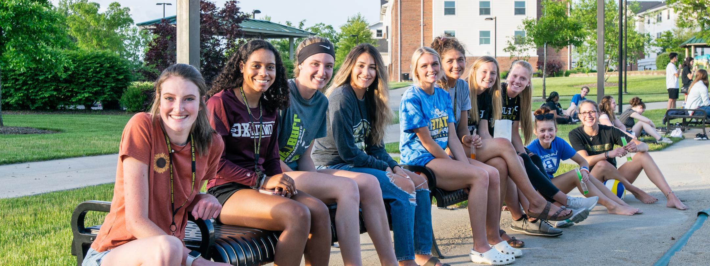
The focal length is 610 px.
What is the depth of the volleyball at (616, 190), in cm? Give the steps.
Edges: (605, 181), (624, 197)
True span ≈ 26.8 cm
Span in pixels = √((624 - 605)² + (197 - 181)²) = 25 px
Depth = focal length · true span / span in pixels = 610 · 26.8 / 25 = 653.9 cm
